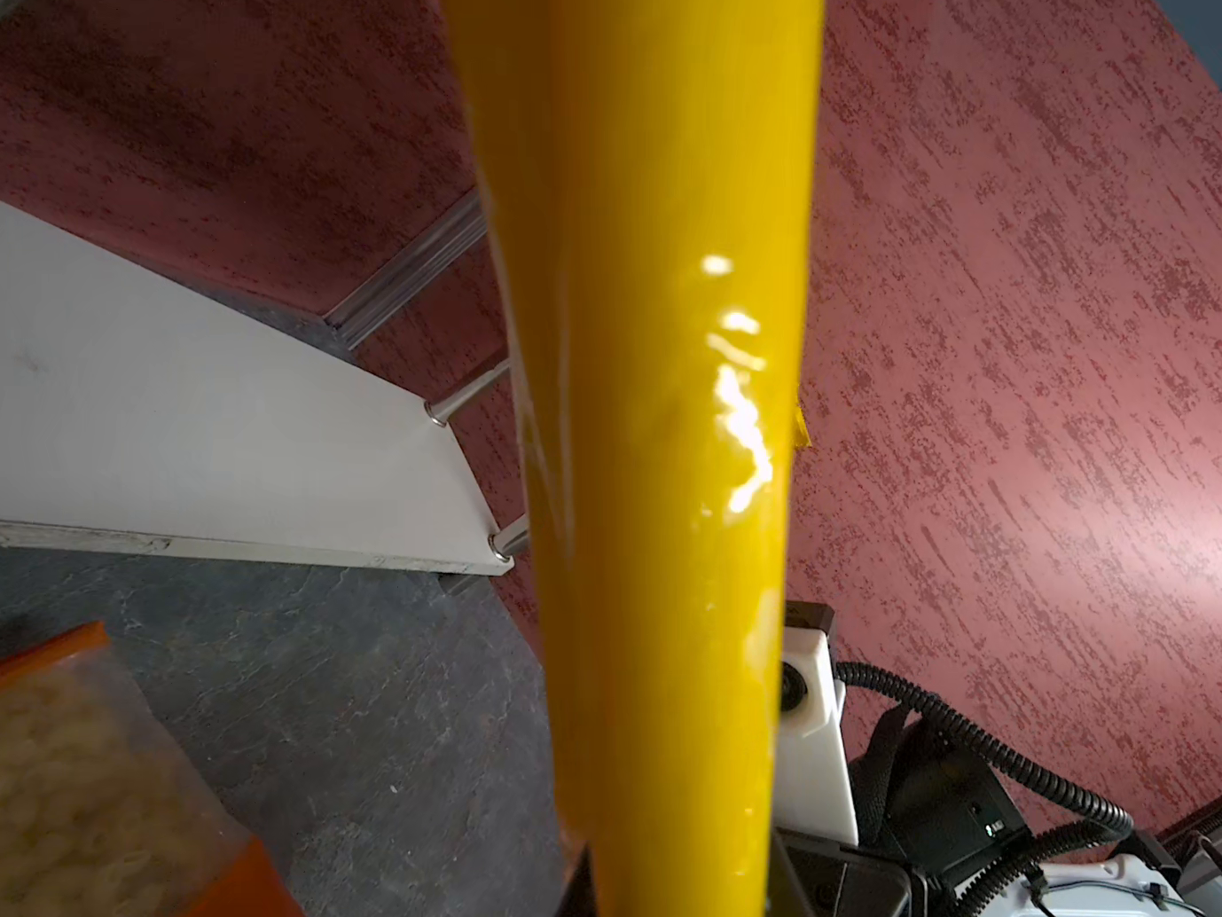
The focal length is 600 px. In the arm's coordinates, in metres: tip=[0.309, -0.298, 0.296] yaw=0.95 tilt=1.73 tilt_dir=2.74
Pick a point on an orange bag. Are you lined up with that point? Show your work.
Orange bag: at (52, 881)
Going straight down, the gripper lands: below the image
Error right in the image ≈ -0.052 m
Error up in the image ≈ 0.105 m
Image right, in the arm's axes = (cos(yaw), sin(yaw)) = (cos(0.95), sin(0.95)) = (0.582, 0.813)
Image up, in the arm's axes = (-sin(yaw), cos(yaw)) = (-0.813, 0.582)
Move = error right · image right + error up · image up = -0.052 · (0.582, 0.813) + 0.105 · (-0.813, 0.582) = (-0.116, 0.019) m
New position = tip + move = (0.309, -0.298) + (-0.116, 0.019) = (0.193, -0.279) m
Distance to move = √((-0.116)² + 0.019²) = 0.118 m
Lined up (within 0.02 m)? 0.118 ≥ 0.02, so no
